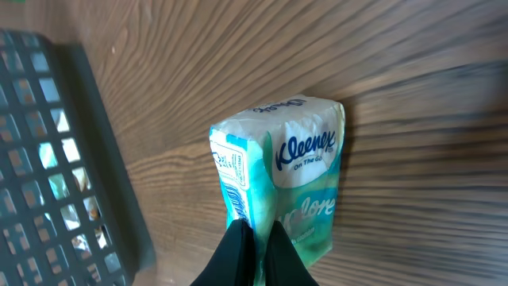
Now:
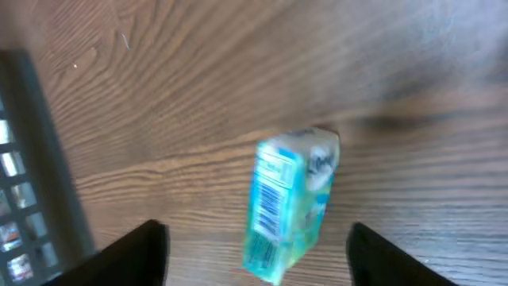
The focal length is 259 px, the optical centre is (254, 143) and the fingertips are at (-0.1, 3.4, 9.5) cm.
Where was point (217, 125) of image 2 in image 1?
[243, 98]
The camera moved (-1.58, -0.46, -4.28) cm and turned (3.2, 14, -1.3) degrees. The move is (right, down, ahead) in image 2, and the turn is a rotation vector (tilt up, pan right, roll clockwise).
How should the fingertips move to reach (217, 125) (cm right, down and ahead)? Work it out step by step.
In image 1: (243, 98)
Lens distortion: small
Without the rotation = (243, 98) rotated by (-3.2, -14, 1.3) degrees = (179, 110)
Disparity in x = 179 − 217 = -38 px
Pixels from centre = 179 − 254 = -75 px
Depth = (focal length × move right − pixels from centre × move ahead) / disparity = (259 × (-1.58) − (-75) × (-4.28)) / (-38) = (-409.22 − 321) / (-38) = -730.22 / (-38) = 19.2 cm
Right of the camera = (x − centre x) × depth / focal length = (217 − 254) × 19.2 / 259 = -2.7 cm
Down from the camera = (y − centre y) × depth / focal length = (125 − 143) × 19.2 / 259 = -1.3 cm
From the fingertips = (right, down, depth) − fingertips = (-2.7, -1.3, 19.2) − (-0.1, 3.4, 9.5) = (-2.6, -4.7, 9.7) cm
If I closed now, would that point be between the fingertips? no
